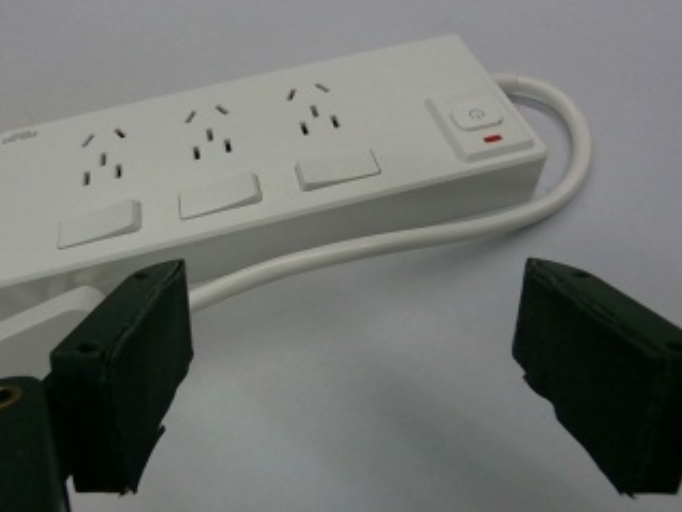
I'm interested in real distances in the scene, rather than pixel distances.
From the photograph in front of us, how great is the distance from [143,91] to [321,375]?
0.628 feet

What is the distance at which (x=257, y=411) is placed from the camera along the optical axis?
148mm

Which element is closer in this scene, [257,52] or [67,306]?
[67,306]

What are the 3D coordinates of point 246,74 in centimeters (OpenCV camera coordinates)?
(-5.2, -10.0, 25.4)

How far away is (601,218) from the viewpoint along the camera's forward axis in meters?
0.187

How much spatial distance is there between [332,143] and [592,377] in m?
0.130

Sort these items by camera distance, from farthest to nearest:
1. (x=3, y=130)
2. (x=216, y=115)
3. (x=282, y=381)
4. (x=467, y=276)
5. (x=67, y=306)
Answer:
1. (x=3, y=130)
2. (x=216, y=115)
3. (x=467, y=276)
4. (x=282, y=381)
5. (x=67, y=306)

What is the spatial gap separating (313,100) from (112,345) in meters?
0.155

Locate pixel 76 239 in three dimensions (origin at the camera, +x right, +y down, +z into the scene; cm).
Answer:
(-9.3, -0.6, 15.9)

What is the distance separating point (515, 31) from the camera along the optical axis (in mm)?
265

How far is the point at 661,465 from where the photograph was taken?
71 mm

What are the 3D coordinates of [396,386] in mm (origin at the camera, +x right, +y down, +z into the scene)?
(18, 42, 151)

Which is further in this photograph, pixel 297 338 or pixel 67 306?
pixel 297 338

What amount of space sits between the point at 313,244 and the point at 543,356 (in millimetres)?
102

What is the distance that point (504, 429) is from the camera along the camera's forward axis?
0.143m

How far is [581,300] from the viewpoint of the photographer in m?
0.082

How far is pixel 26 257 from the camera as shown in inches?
6.17

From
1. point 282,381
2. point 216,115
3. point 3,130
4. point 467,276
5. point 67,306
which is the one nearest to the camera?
point 67,306

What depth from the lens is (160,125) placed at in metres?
0.194

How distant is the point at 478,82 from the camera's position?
0.653 feet

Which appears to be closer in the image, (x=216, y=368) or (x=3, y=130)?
(x=216, y=368)

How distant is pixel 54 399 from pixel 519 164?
6.39 inches

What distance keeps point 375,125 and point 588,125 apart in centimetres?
10.3
